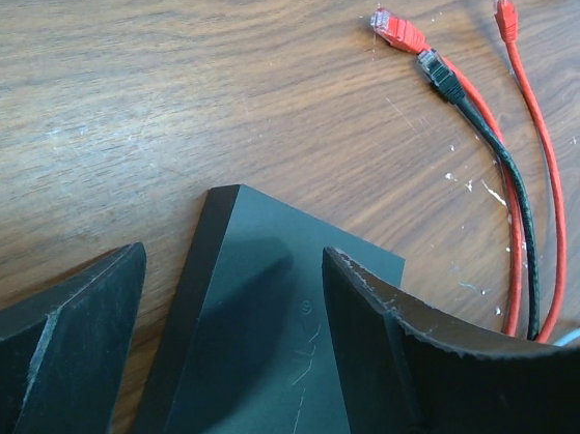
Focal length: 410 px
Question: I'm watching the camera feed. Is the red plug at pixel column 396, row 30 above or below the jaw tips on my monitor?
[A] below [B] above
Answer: B

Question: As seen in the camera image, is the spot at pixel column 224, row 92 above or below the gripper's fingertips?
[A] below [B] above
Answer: B

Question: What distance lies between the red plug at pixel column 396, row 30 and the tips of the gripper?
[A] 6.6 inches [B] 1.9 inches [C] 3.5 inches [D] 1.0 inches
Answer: A

